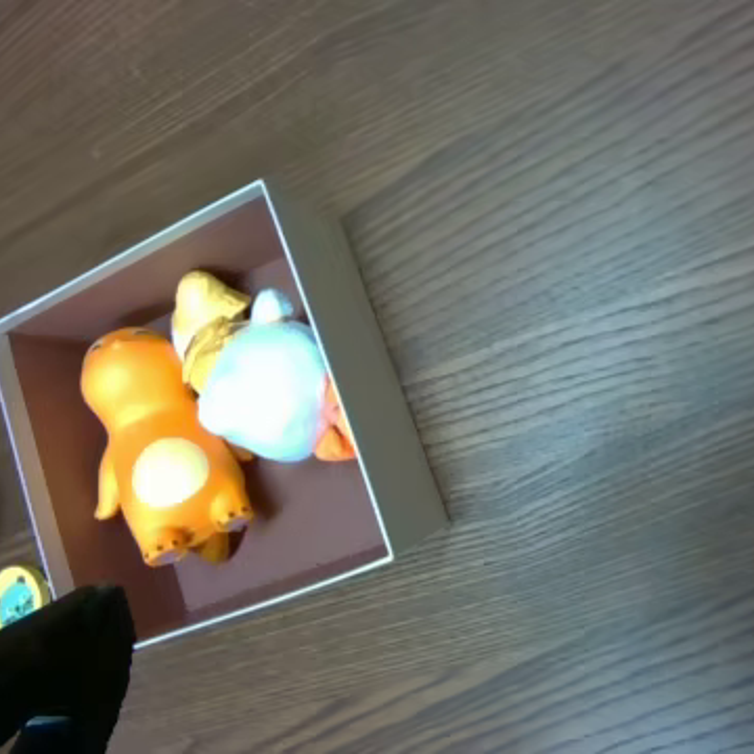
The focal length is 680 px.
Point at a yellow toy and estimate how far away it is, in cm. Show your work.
Location: (168, 482)
Endpoints: (153, 334), (179, 557)
Apparent size = sqrt((179 - 153)^2 + (557 - 334)^2) = 225 px
Actual size: about 12.9 cm
Distance from the camera = focal length * actual size / apparent size = 680 * 12.9 / 225 = 39.0 cm
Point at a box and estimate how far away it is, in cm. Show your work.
Location: (346, 514)
Endpoints: (23, 481), (384, 350)
Apparent size = sqrt((384 - 23)^2 + (481 - 350)^2) = 384 px
Actual size: about 21.3 cm
Distance from the camera = focal length * actual size / apparent size = 680 * 21.3 / 384 = 37.7 cm
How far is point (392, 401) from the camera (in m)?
0.38
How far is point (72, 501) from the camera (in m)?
0.39
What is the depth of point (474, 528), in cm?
38.6
